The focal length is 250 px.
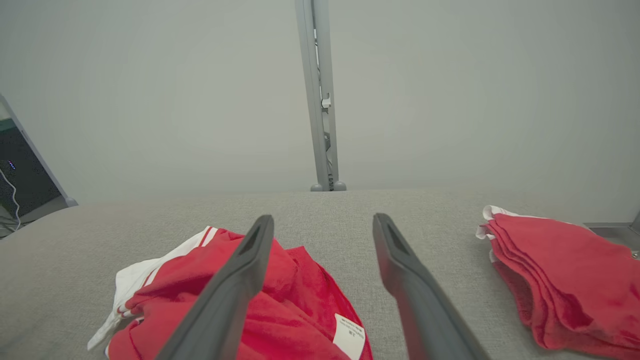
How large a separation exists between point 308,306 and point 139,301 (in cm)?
13.5

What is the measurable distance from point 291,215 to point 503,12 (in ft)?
2.09

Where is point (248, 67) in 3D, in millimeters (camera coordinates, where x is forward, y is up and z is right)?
(633, 341, -182)

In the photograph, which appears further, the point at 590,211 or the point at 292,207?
the point at 590,211

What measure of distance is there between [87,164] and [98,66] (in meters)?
0.36

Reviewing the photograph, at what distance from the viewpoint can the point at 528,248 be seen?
23.2cm

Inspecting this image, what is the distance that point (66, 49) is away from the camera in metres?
0.65

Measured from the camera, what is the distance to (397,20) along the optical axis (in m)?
0.55

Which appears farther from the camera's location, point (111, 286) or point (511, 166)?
point (511, 166)

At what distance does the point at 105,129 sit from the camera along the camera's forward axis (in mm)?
766

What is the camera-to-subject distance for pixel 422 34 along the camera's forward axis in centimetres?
55.8

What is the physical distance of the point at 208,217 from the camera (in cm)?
42.3

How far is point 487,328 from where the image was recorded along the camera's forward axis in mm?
215

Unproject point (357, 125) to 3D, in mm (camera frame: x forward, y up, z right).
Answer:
(689, 207, 105)

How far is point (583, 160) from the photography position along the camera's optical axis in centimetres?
65.3

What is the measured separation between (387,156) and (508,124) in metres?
0.32

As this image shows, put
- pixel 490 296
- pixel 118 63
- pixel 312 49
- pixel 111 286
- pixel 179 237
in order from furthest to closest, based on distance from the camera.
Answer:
1. pixel 118 63
2. pixel 312 49
3. pixel 179 237
4. pixel 111 286
5. pixel 490 296

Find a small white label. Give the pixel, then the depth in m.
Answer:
(350, 335), 0.168 m
